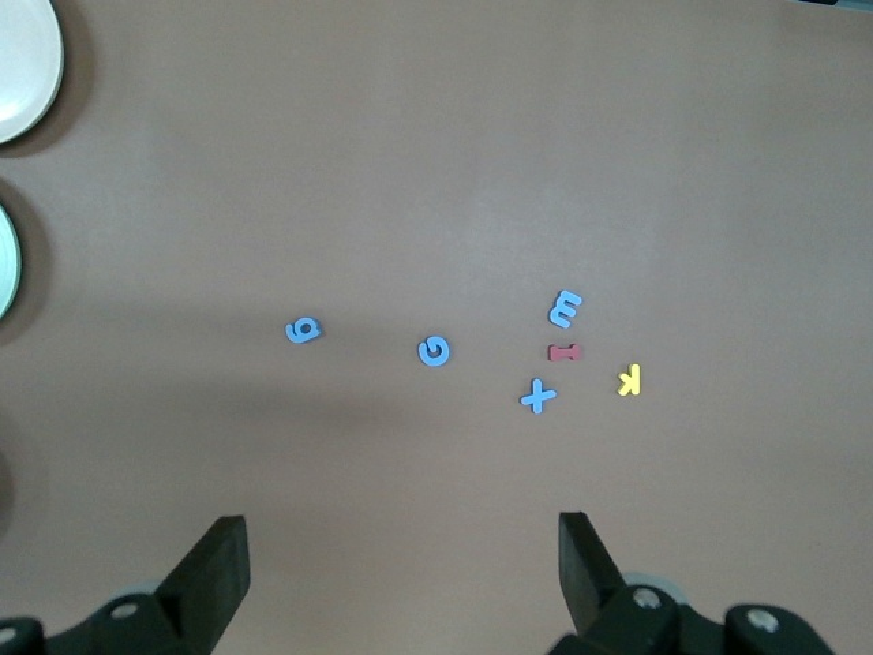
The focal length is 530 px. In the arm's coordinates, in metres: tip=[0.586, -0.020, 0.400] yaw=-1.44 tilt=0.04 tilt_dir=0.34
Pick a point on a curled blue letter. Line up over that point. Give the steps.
Curled blue letter: pixel (304, 328)
Spot straight below the gripper: (428, 355)
Error right in the picture: about -0.131 m
Error up in the picture: about 0.031 m
Picture right, in the arm's axes = (cos(yaw), sin(yaw)) = (cos(-1.44), sin(-1.44)) = (0.130, -0.991)
Picture up, in the arm's axes = (-sin(yaw), cos(yaw)) = (0.991, 0.130)
Move = error right * picture right + error up * picture up = -0.131 * (0.130, -0.991) + 0.031 * (0.991, 0.130) = (0.014, 0.134) m
New position = tip + move = (0.586, -0.020) + (0.014, 0.134) = (0.600, 0.114) m
Distance to move = sqrt(0.014^2 + 0.134^2) = 0.135 m
Lined up to begin with (within 0.02 m)? 0.135 >= 0.02, so no
